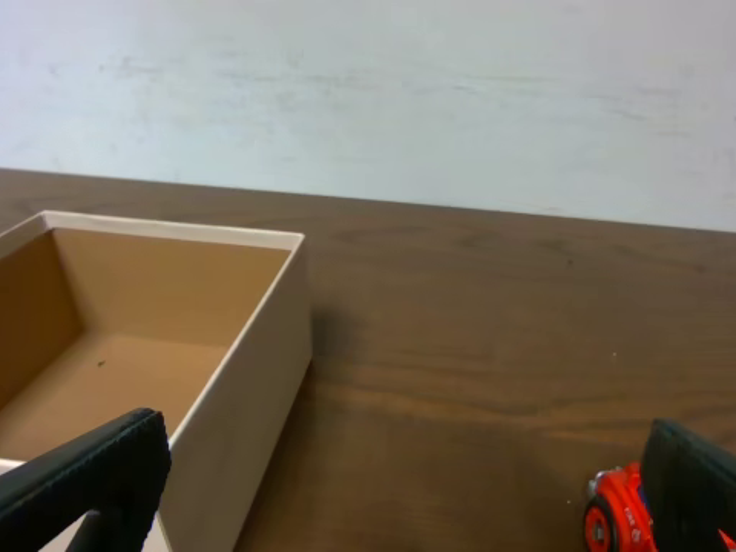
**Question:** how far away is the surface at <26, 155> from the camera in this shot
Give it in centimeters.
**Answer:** ~68.4 cm

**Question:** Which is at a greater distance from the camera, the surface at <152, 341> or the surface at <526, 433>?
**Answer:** the surface at <152, 341>

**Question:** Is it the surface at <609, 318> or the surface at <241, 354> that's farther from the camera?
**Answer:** the surface at <609, 318>

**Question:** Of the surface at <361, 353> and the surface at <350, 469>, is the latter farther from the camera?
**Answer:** no

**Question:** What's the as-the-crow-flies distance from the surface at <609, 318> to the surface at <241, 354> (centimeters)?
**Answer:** ~32.3 cm

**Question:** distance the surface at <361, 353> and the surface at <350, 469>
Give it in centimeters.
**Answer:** ~10.3 cm

